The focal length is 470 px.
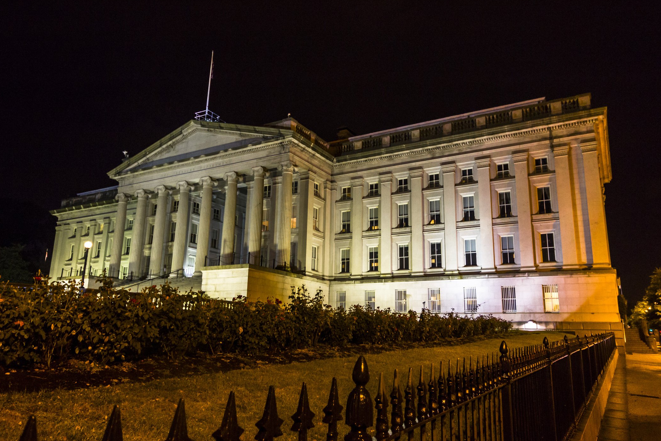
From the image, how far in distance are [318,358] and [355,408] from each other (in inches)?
418

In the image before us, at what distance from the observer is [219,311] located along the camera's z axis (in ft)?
40.6

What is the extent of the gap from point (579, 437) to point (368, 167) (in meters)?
41.2

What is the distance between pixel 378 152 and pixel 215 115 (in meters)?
18.6

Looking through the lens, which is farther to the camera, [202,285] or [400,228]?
[400,228]

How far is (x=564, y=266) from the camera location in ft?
118

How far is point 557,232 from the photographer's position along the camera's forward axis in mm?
37321

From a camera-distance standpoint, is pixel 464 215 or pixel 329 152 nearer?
pixel 464 215

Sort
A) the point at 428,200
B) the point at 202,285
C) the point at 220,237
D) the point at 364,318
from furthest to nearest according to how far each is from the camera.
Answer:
the point at 220,237 > the point at 428,200 > the point at 202,285 > the point at 364,318

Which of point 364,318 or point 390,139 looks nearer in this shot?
point 364,318

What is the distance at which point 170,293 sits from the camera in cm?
1175

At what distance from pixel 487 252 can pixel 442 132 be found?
12.1 meters

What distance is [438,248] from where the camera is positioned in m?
42.5

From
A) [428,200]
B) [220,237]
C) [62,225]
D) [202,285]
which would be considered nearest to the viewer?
[202,285]

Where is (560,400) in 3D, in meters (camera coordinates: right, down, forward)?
(3.20, 2.50, 6.54)

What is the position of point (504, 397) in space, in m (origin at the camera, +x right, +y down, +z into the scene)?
(1.59, 1.62, 4.29)

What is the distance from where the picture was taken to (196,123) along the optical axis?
4624 cm

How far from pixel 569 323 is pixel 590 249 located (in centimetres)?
579

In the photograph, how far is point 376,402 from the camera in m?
2.67

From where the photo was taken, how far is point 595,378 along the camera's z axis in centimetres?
1104

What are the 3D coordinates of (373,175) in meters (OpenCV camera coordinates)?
(4.27, -4.47, 46.69)

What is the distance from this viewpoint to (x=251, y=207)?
138ft

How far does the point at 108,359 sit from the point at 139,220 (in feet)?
139
